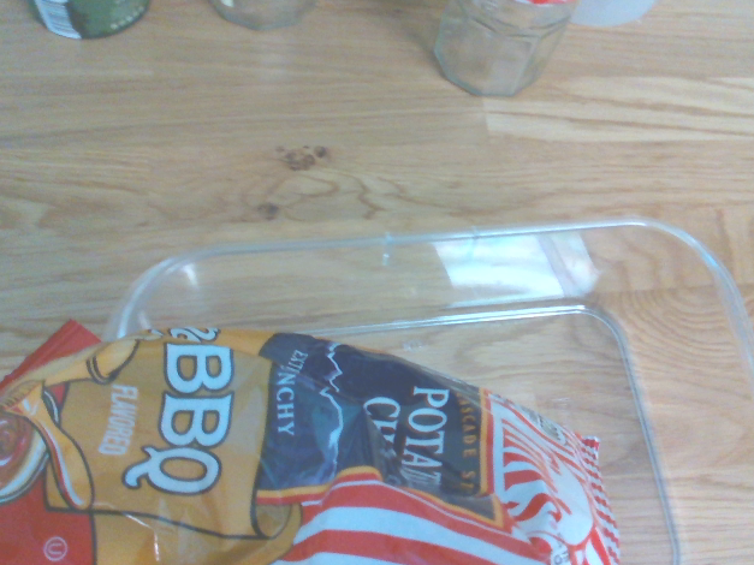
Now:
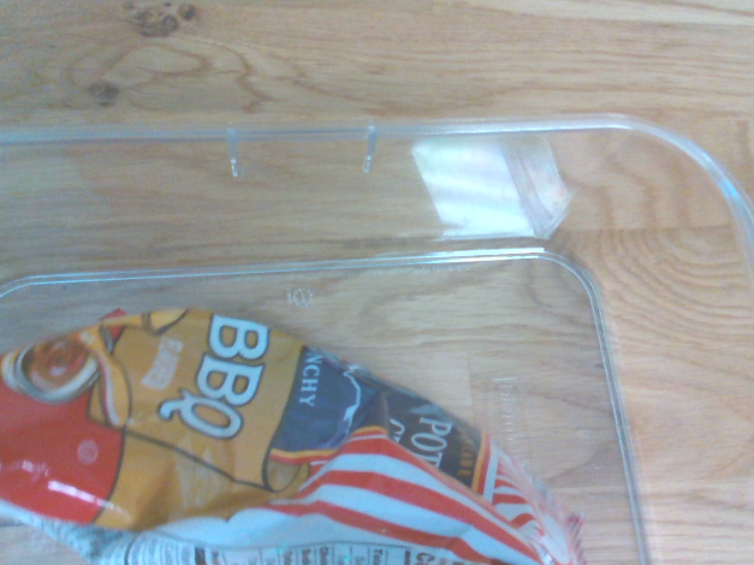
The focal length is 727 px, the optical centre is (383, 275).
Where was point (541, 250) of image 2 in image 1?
[580, 307]
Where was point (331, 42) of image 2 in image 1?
[419, 167]
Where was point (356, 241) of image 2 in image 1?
[448, 305]
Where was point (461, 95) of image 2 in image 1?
[513, 200]
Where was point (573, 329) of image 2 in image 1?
[606, 363]
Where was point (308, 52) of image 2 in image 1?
[404, 175]
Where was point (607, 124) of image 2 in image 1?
[622, 221]
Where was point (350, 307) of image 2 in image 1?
[447, 351]
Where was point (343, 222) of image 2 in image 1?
[438, 292]
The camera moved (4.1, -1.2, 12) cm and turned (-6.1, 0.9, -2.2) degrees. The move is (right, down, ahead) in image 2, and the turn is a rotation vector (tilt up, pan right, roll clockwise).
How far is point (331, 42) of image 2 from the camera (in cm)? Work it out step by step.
Same point in image 1: (419, 167)
Lens distortion: small
With the camera's turn undone = (419, 167) rotated by (6.1, -0.9, 2.2) degrees = (414, 88)
Disparity in x = 414 - 331 = 83 px
Pixels from centre = 414 - 383 = 31 px
Depth = (focal length · move right - pixels from centre · move ahead) / disparity = (727 · 4.1 - 31 · 12) / 83 = (2980.7 - 372) / 83 = 2608.7 / 83 = 31.4 cm
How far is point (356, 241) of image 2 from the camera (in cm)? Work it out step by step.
Same point in image 1: (448, 305)
Lens distortion: small
With the camera's turn undone = (448, 305) rotated by (6.1, -0.9, 2.2) degrees = (437, 230)
Disparity in x = 437 - 356 = 81 px
Pixels from centre = 437 - 383 = 54 px
Depth = (focal length · move right - pixels from centre · move ahead) / disparity = (727 · 4.1 - 54 · 12) / 81 = (2980.7 - 648) / 81 = 2332.7 / 81 = 28.8 cm
